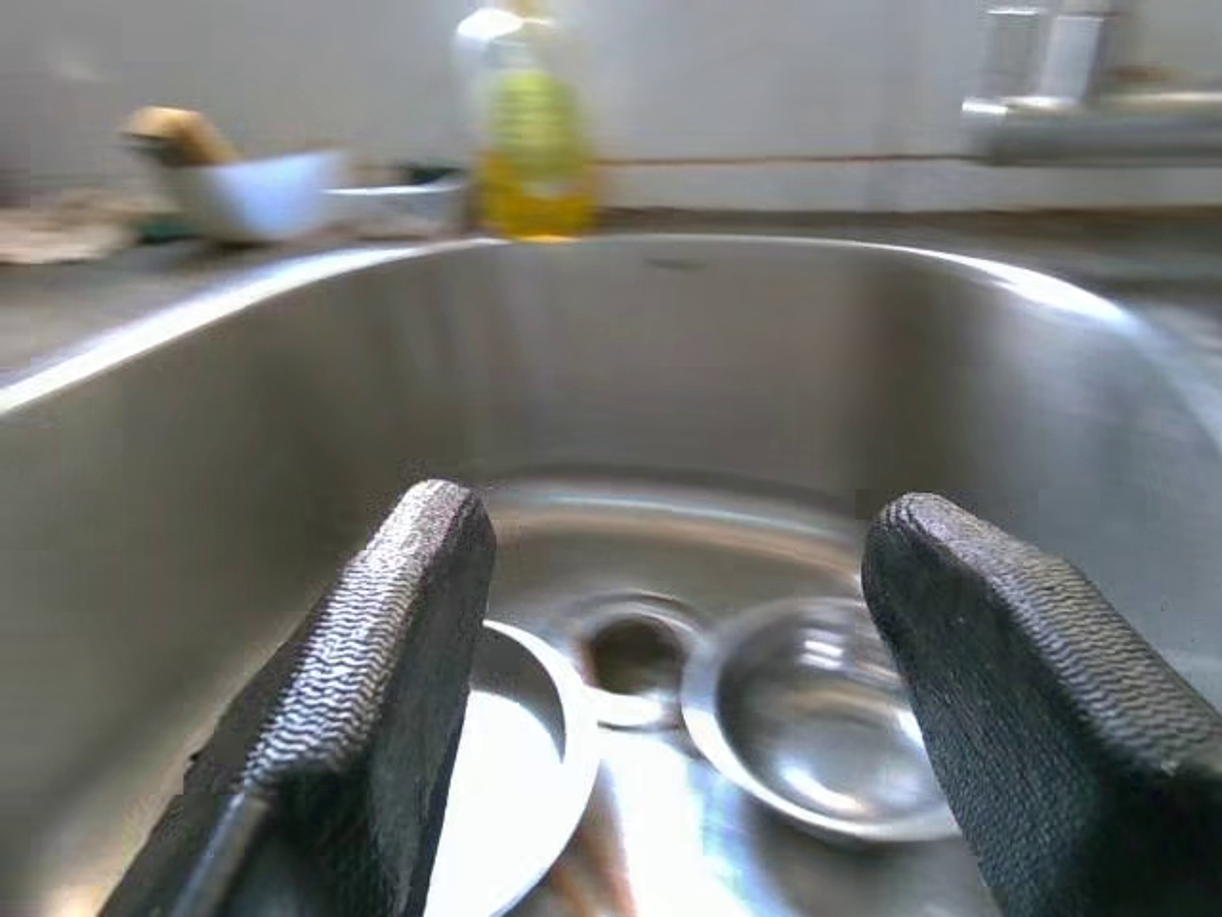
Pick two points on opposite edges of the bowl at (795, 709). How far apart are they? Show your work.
Real span: about 11.6 cm
Edge pixels: (757, 609), (846, 841)
Span in the image = sqrt((846 - 757)^2 + (841 - 609)^2) = 248 px
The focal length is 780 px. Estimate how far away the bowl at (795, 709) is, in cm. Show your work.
Depth = focal length * real span / span in the image = 780 * 11.6 / 248 = 36.5 cm
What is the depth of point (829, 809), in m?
0.340
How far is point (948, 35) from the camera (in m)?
0.425
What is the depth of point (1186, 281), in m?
0.338
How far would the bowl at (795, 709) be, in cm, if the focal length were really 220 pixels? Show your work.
Depth = focal length * real span / span in the image = 220 * 11.6 / 248 = 10.3 cm
